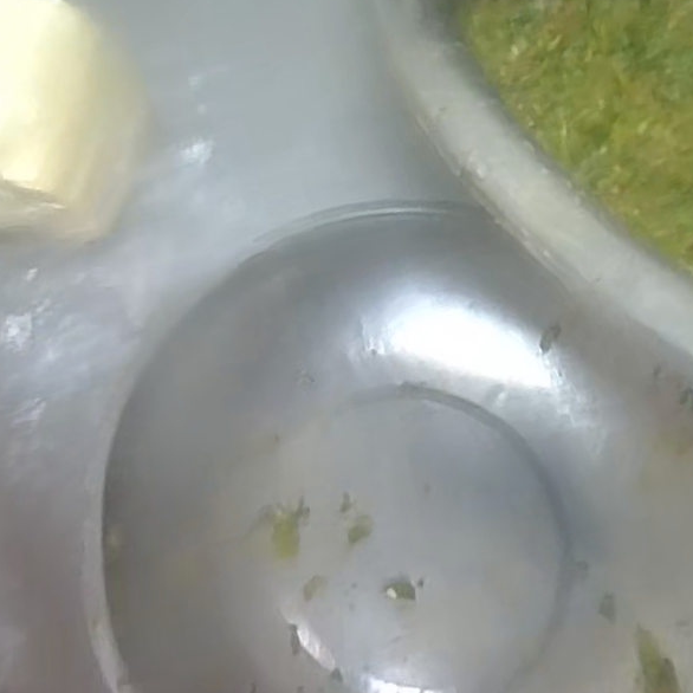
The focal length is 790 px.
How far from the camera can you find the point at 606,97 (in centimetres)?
42.2

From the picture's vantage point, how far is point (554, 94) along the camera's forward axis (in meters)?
0.416

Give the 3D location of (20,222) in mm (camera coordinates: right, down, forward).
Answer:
(-185, -70, 434)

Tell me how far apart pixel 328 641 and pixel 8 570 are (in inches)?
9.09

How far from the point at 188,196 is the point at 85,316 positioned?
9.7cm

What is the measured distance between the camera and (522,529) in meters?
0.339

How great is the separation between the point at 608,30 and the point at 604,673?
1.029 feet

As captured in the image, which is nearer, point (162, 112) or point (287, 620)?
point (287, 620)

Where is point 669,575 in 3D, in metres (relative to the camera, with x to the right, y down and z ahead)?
(0.125, 0.088, 0.325)

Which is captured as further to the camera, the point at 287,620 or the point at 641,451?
the point at 641,451

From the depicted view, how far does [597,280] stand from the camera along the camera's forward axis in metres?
0.260

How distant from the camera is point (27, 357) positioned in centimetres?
47.4

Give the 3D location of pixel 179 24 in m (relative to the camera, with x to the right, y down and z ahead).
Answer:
(-0.116, -0.222, 0.528)

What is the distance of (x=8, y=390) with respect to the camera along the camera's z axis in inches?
18.55

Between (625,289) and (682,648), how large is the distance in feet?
0.478

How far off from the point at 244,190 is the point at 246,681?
290 millimetres

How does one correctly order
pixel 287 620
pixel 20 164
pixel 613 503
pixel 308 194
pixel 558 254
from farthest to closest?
pixel 308 194 > pixel 20 164 > pixel 613 503 > pixel 287 620 > pixel 558 254

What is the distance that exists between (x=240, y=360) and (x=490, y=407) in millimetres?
114

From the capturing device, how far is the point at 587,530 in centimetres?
33.9

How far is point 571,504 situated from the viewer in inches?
13.50

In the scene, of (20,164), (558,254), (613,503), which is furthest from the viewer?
(20,164)

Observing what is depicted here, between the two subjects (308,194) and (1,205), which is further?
(308,194)

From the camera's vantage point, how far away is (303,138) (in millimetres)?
489
